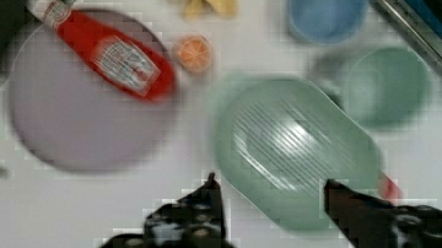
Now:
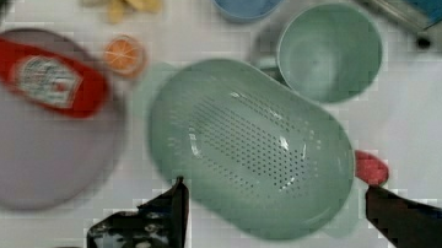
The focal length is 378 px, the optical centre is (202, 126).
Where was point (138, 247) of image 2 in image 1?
on the gripper
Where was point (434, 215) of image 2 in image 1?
on the gripper
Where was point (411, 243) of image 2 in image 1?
on the gripper
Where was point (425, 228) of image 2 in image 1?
on the gripper
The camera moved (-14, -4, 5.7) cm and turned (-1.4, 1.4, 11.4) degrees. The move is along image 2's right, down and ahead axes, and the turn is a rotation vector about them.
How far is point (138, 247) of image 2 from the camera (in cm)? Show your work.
Match in image 1: it moves with the camera, so can't triangulate
Estimated depth ≈ 10.1 cm
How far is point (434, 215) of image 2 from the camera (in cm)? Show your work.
Match in image 1: it moves with the camera, so can't triangulate
Estimated depth ≈ 12.7 cm
